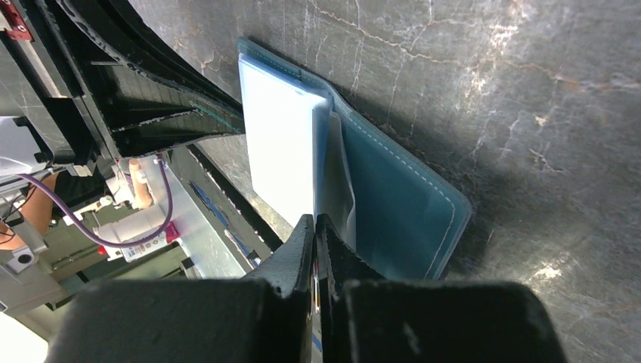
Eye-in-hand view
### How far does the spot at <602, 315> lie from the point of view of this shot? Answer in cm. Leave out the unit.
9.5

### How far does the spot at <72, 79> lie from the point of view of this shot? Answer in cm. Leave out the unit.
15.1

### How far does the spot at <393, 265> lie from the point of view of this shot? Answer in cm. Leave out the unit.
15.1

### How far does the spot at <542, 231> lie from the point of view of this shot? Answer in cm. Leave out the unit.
9.9

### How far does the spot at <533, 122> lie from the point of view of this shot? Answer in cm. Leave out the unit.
8.8

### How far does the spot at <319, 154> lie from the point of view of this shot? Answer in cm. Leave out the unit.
15.6

